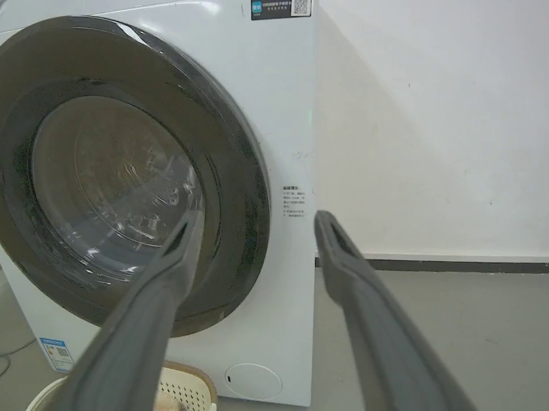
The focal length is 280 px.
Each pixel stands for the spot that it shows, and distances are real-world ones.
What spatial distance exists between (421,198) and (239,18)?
2.551 feet

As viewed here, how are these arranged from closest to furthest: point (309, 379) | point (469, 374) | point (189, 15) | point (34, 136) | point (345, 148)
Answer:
point (189, 15), point (34, 136), point (309, 379), point (469, 374), point (345, 148)

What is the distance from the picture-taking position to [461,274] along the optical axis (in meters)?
0.972

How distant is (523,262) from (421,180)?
1.511ft

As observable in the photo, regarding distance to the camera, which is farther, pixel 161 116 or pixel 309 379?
pixel 309 379

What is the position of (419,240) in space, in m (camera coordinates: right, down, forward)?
(0.466, 0.112, 0.943)

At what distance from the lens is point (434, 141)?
82.0 centimetres

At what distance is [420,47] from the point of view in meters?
0.731

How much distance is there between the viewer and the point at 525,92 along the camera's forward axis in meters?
0.751

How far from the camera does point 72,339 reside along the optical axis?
0.555 m

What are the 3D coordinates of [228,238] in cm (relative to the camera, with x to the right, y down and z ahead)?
(-6.3, 4.5, 37.8)

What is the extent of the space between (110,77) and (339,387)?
2.346ft

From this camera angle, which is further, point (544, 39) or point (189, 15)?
point (544, 39)

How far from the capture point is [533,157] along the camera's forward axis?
32.09 inches

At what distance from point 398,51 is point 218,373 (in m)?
0.866

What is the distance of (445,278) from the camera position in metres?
0.957

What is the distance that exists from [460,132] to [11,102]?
98.5 centimetres

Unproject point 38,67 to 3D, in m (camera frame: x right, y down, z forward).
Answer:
(-0.288, -0.169, 0.313)

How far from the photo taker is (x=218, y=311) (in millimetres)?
423

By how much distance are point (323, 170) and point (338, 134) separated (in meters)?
0.114

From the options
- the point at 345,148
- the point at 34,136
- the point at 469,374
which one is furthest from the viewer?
the point at 345,148

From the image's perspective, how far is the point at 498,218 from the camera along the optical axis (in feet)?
2.933

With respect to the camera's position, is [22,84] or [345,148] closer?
[22,84]
